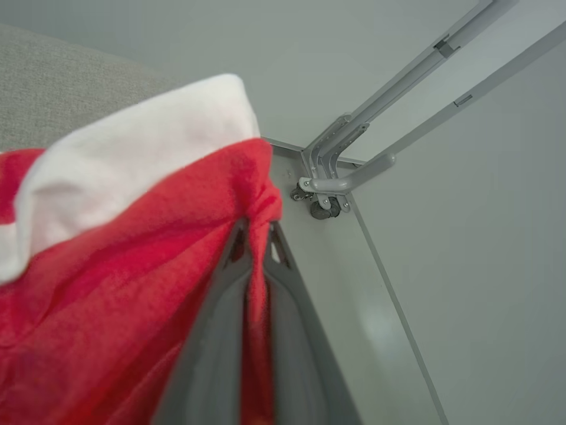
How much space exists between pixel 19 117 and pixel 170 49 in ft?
1.393

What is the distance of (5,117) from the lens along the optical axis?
141mm

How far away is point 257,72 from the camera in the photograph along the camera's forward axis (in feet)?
1.939

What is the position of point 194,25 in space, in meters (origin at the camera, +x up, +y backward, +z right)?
(0.317, -0.472, -0.150)

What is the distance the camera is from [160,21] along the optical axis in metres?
0.449

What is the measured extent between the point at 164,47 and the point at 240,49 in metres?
0.138

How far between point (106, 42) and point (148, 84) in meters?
0.339

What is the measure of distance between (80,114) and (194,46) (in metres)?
0.409

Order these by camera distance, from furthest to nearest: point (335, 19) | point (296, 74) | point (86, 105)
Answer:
1. point (296, 74)
2. point (335, 19)
3. point (86, 105)

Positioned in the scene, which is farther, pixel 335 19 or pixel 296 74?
pixel 296 74

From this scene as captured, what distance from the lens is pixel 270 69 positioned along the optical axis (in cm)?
59.4

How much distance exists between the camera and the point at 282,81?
0.626 m

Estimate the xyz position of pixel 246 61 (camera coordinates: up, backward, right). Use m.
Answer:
(0.297, -0.560, -0.073)

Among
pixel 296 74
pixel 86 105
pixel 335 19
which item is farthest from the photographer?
pixel 296 74

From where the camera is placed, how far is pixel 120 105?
0.639 ft

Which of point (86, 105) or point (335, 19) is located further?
point (335, 19)

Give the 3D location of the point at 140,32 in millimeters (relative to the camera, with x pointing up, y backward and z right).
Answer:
(299, -453, -237)

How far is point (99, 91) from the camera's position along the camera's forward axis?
0.623 ft

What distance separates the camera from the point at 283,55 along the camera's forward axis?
0.574 m

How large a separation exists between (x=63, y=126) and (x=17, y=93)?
0.031 metres

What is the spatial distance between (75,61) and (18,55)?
0.111 ft

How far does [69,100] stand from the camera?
0.171 meters
